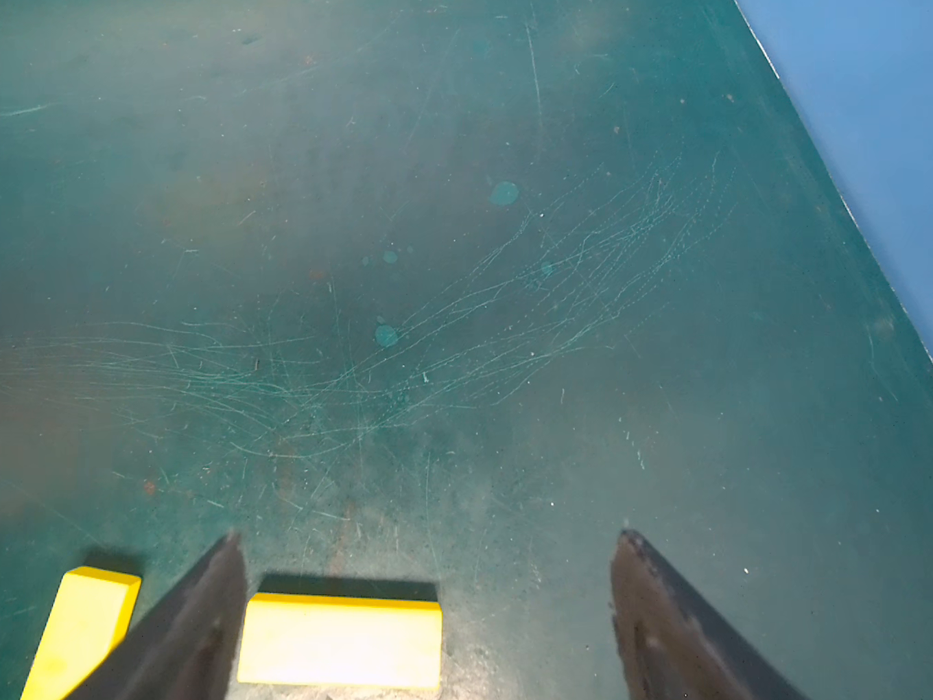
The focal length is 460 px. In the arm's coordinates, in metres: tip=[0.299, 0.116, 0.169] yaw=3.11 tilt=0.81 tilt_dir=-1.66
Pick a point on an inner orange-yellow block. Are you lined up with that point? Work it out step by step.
Inner orange-yellow block: pixel (86, 626)
Where the gripper would land if lowered straight down: (400, 523)
Gap right in the image ≈ -0.145 m
Gap up in the image ≈ -0.041 m
Image right, in the arm's axes = (cos(yaw), sin(yaw)) = (cos(3.11), sin(3.11)) = (-1.000, 0.032)
Image up, in the arm's axes = (-sin(yaw), cos(yaw)) = (-0.032, -1.000)
Move = gap right × image right + gap up × image up = -0.145 × (-1.000, 0.032) + (-0.041) × (-0.032, -1.000) = (0.146, 0.036) m
New position = tip + move = (0.299, 0.116) + (0.146, 0.036) = (0.445, 0.152) m
Length of the move = √(0.146² + 0.036²) = 0.150 m
Lined up (within 0.02 m)? 0.150 ≥ 0.02, so no
